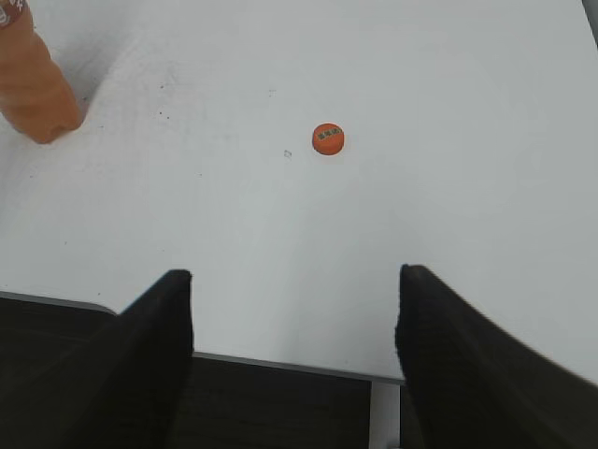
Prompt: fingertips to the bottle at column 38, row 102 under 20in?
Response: Yes.

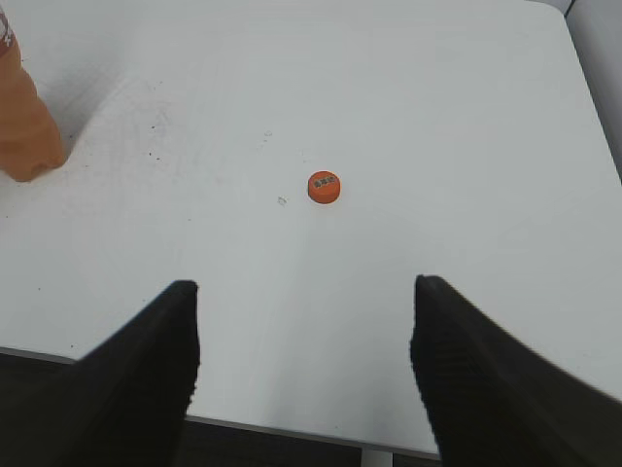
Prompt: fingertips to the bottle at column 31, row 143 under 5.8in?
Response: No.

